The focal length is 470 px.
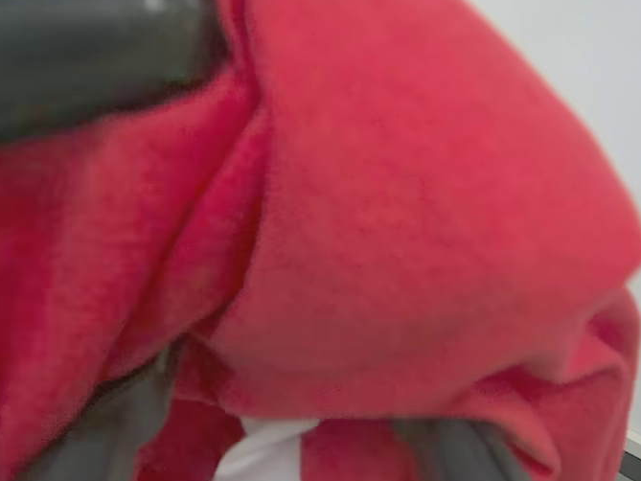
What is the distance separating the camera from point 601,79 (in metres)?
0.511

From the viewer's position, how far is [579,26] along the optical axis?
509 mm

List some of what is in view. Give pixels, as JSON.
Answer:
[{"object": "jersey", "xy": [362, 177]}]

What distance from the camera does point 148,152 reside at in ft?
0.199

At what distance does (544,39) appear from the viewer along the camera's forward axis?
534 mm

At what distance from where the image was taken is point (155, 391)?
0.261 feet

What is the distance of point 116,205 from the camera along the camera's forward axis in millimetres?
60

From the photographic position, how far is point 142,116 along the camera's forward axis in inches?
2.41
